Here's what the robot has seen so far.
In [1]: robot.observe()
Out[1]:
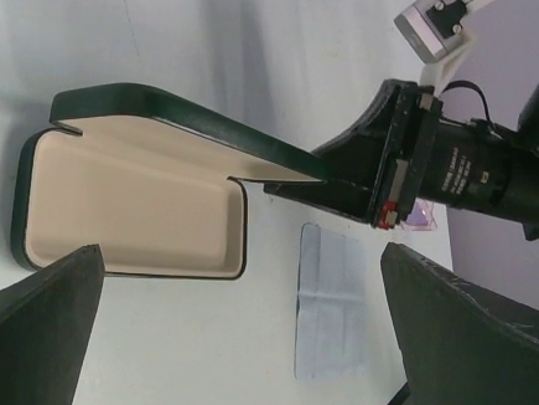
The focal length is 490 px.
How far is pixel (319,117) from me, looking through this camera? ~48 centimetres
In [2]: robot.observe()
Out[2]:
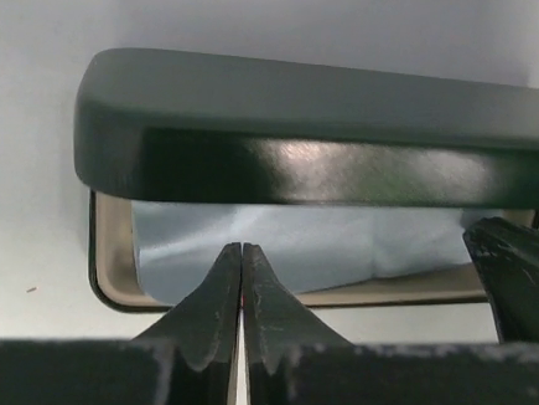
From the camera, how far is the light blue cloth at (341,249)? ~18 centimetres
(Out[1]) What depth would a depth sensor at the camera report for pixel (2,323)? ~9 centimetres
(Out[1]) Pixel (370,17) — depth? ~62 centimetres
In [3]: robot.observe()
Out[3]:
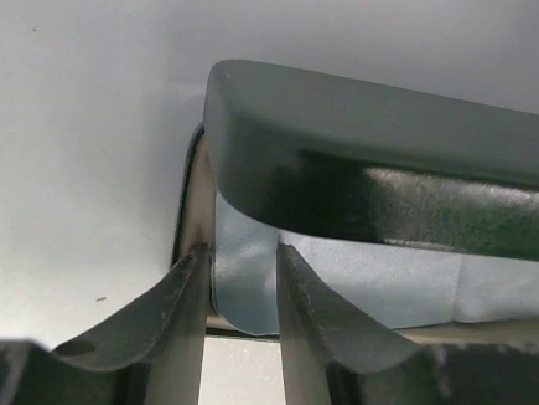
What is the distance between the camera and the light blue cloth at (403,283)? ~17 centimetres
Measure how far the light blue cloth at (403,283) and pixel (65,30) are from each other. ~13 centimetres
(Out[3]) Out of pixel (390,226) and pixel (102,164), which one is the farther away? pixel (102,164)
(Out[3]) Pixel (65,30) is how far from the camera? ~13 centimetres
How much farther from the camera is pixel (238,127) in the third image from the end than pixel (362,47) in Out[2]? 6 centimetres
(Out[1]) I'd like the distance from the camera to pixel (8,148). ~22 centimetres
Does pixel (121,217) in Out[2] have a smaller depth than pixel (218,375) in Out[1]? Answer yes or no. yes
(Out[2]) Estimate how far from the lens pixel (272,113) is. ~8 centimetres
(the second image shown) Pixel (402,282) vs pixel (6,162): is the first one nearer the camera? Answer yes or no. no
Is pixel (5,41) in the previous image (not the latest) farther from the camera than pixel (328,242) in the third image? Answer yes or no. no
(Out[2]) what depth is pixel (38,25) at ~13 centimetres
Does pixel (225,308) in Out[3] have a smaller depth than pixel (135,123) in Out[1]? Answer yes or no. yes
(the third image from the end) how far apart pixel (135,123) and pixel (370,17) ~50 centimetres
